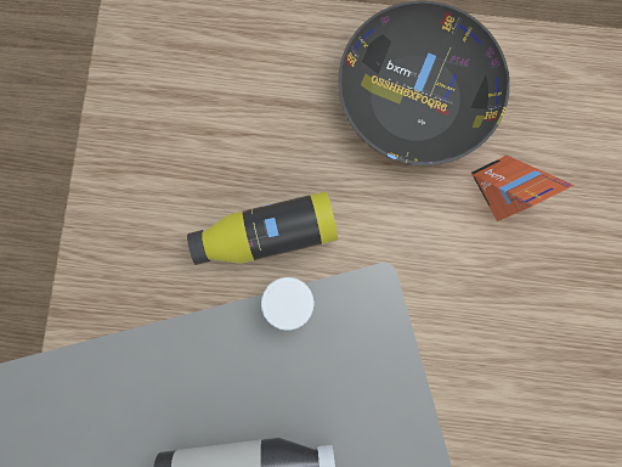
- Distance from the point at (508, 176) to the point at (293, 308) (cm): 22.9
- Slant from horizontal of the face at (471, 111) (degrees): 36
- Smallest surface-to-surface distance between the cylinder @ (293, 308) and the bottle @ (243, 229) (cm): 2.2
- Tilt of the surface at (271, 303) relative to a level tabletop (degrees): 0
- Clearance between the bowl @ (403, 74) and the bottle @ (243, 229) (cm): 5.7
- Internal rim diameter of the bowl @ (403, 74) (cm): 15.3
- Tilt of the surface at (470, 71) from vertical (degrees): 52
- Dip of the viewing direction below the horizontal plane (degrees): 83
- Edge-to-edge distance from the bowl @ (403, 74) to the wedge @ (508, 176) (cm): 2.9
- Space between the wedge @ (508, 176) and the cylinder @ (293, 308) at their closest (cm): 19.1
